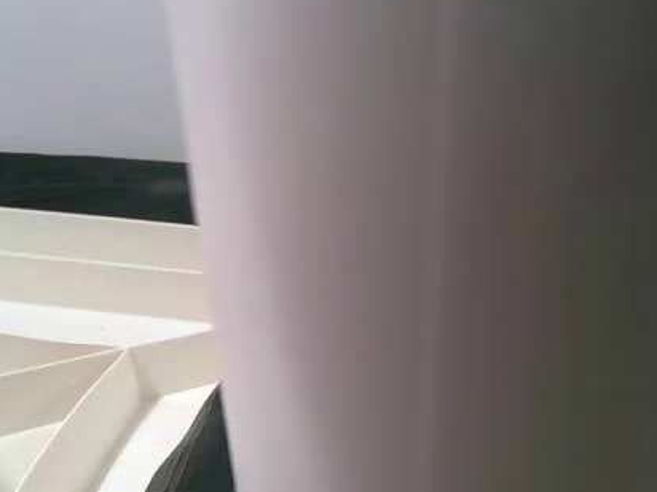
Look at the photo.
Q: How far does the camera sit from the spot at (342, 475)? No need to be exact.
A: 62 mm.
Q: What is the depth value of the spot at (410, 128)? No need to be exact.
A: 52 mm.
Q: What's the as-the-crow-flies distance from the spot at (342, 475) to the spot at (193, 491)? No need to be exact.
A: 17 mm.
